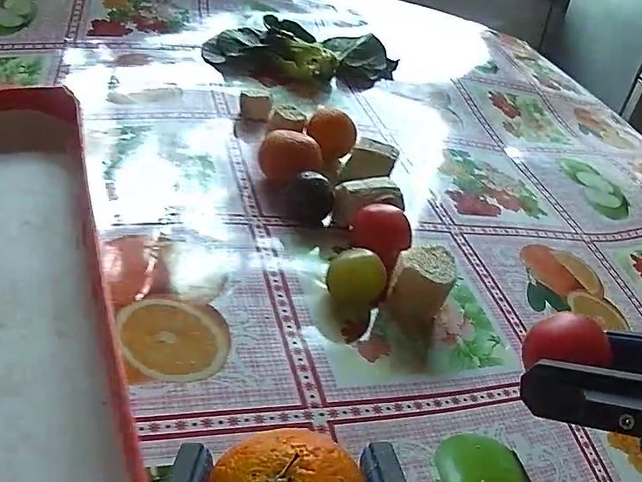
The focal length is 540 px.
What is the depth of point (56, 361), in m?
0.19
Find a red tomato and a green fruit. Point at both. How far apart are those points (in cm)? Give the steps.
Red tomato: at (573, 339), depth ≈ 15.7 cm
Green fruit: at (356, 277), depth ≈ 23.7 cm
Difference in the image plane ≈ 6.8 cm
Depth difference = 23.7 - 15.7 = 8.0 cm
Distance = sqrt(difference in the image plane^2 + depth difference^2) = sqrt(6.8^2 + 8.0^2) = 10.5 cm
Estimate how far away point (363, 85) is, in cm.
44.7
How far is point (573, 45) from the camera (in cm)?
145.8
